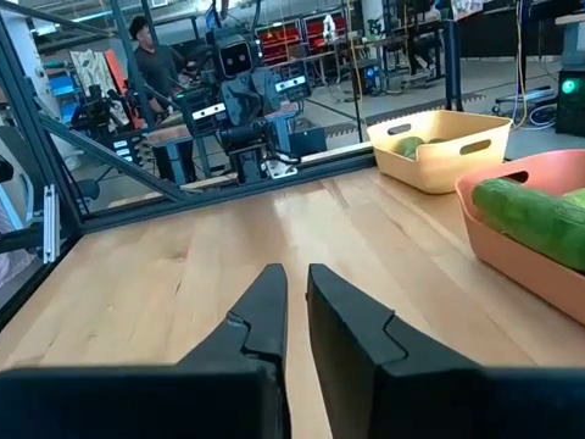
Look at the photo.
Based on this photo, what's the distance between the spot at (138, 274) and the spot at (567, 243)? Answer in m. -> around 0.470 m
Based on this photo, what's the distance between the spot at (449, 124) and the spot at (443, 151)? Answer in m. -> around 0.183 m
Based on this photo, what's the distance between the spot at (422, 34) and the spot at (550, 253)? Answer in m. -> around 4.667 m
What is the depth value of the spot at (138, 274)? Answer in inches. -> around 20.8 in
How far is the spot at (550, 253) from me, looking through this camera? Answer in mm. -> around 309 mm
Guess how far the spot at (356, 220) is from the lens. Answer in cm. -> around 56.4 cm
